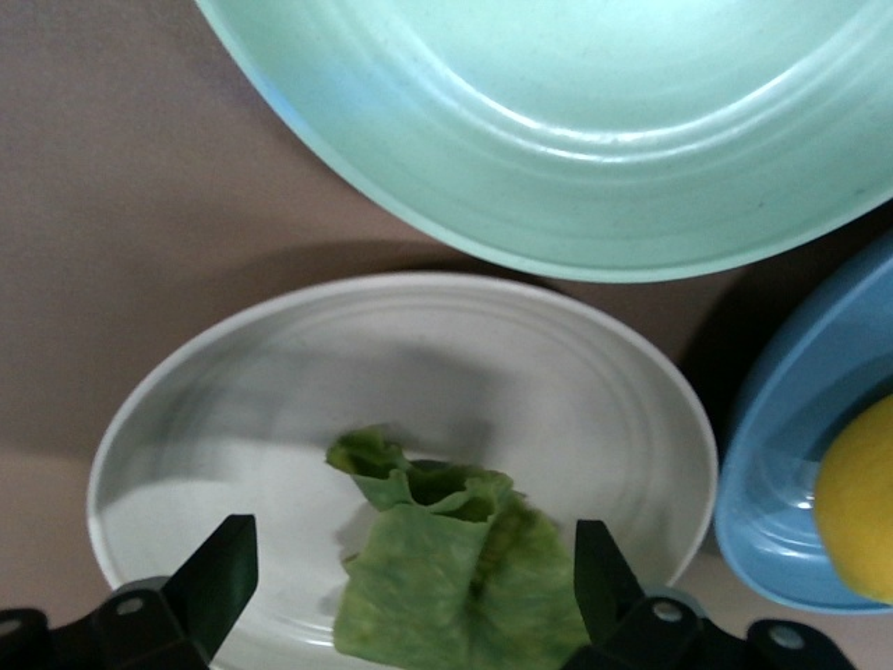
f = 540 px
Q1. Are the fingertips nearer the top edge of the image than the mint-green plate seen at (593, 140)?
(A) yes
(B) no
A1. B

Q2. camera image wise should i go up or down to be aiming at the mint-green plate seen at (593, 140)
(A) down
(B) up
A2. B

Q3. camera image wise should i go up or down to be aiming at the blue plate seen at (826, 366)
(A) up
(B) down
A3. A

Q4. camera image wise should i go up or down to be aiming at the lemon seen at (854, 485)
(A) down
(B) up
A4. B

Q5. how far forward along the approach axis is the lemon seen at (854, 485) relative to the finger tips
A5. 0.7 inches

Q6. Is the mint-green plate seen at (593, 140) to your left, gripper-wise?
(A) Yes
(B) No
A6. B

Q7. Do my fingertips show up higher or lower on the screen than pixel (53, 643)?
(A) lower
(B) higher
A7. B

